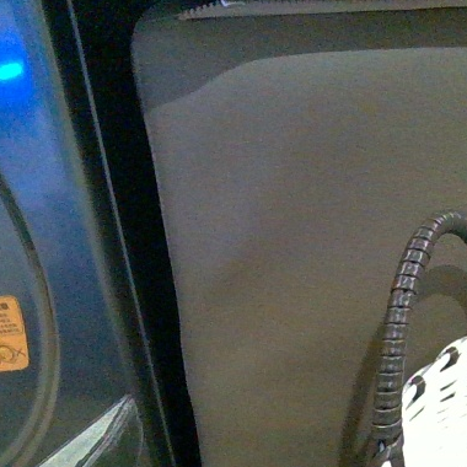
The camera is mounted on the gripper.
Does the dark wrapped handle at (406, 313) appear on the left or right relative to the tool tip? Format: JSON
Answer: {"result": "right"}
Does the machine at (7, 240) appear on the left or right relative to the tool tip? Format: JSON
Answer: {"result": "left"}
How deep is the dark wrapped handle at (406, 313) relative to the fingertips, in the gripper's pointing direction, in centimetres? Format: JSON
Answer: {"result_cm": 9.1}
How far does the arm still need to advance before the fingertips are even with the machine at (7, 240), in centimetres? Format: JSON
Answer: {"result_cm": 19.3}
